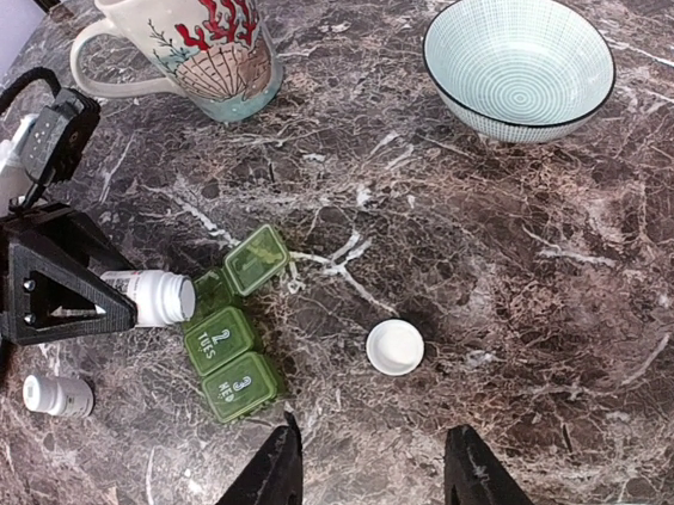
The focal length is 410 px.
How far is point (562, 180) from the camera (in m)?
0.235
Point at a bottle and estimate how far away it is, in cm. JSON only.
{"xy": [56, 396], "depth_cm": 21.0}
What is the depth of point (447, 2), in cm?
30.6
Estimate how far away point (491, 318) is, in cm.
21.6
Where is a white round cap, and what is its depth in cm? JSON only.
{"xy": [394, 343], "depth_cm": 21.2}
